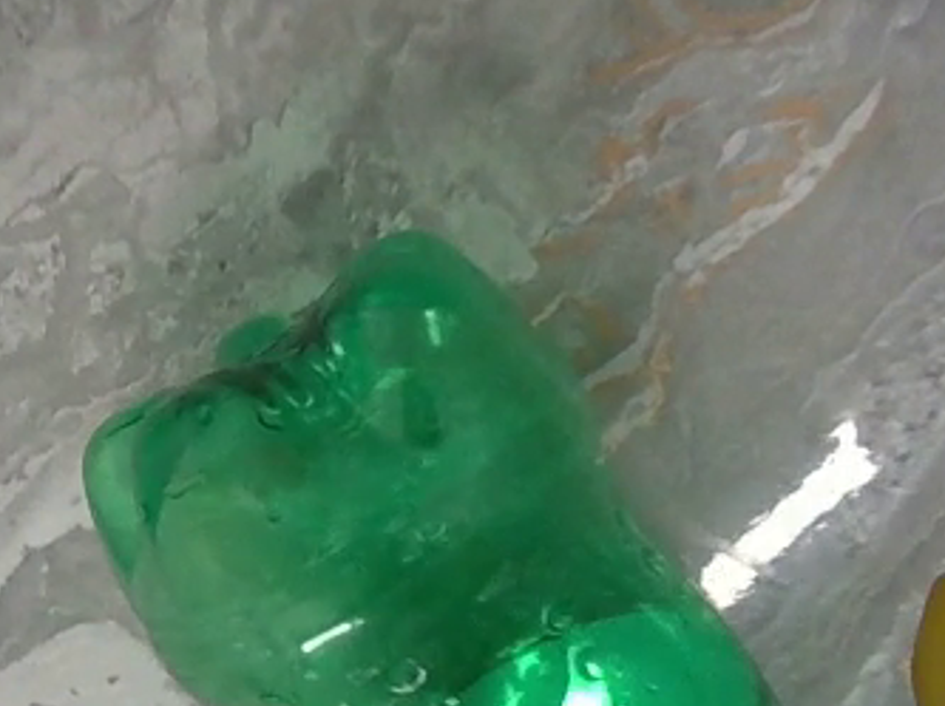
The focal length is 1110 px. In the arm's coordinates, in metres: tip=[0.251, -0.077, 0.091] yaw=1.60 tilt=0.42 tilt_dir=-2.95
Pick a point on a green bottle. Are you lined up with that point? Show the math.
Green bottle: at (373, 542)
Where the gripper would land: (392, 521)
Error right in the picture ≈ -0.002 m
Error up in the picture ≈ -0.002 m
Picture right, in the arm's axes = (cos(yaw), sin(yaw)) = (cos(1.60), sin(1.60)) = (-0.029, 1.000)
Picture up, in the arm's axes = (-sin(yaw), cos(yaw)) = (-1.000, -0.029)
Move = error right × picture right + error up × picture up = -0.002 × (-0.029, 1.000) + (-0.002) × (-1.000, -0.029) = (0.002, -0.002) m
Target = tip + move = (0.251, -0.077) + (0.002, -0.002) = (0.253, -0.079) m
Distance to move = √(0.002² + (-0.002)²) = 0.003 m
Lined up (within 0.02 m)? 0.003 < 0.02, so yes
